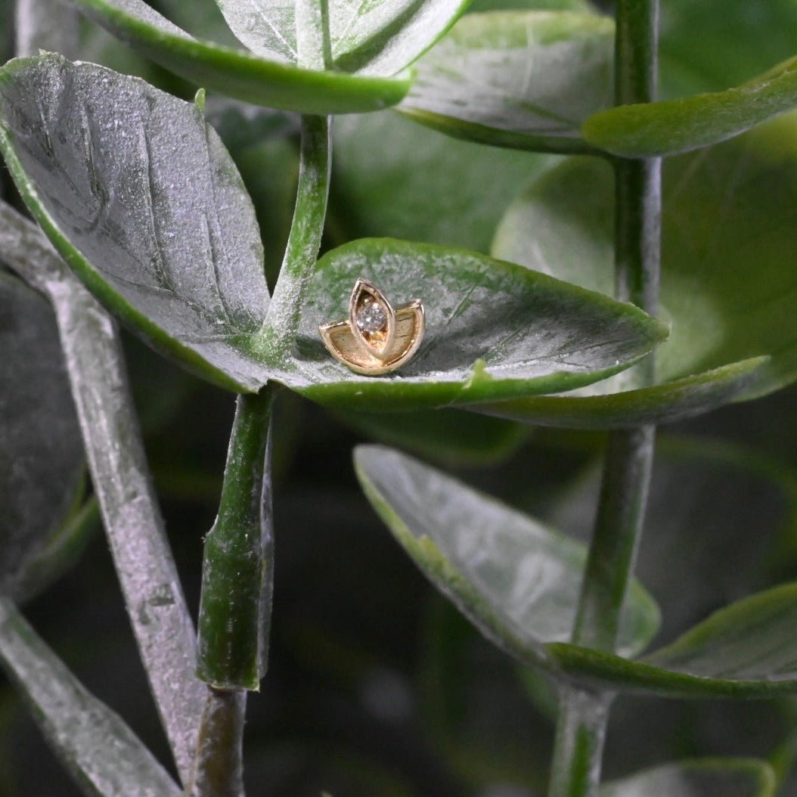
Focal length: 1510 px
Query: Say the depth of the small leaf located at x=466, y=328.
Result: The small leaf located at x=466, y=328 has a depth from the camera of 3.9 inches.
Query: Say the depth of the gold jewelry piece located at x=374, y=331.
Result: The gold jewelry piece located at x=374, y=331 has a depth from the camera of 3.8 inches.
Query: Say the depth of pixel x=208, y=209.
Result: Pixel x=208, y=209 has a depth from the camera of 3.8 inches.
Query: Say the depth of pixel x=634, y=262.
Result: Pixel x=634, y=262 has a depth from the camera of 4.4 inches.
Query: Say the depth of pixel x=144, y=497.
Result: Pixel x=144, y=497 has a depth from the camera of 4.5 inches.
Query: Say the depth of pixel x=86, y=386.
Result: Pixel x=86, y=386 has a depth from the camera of 4.6 inches.
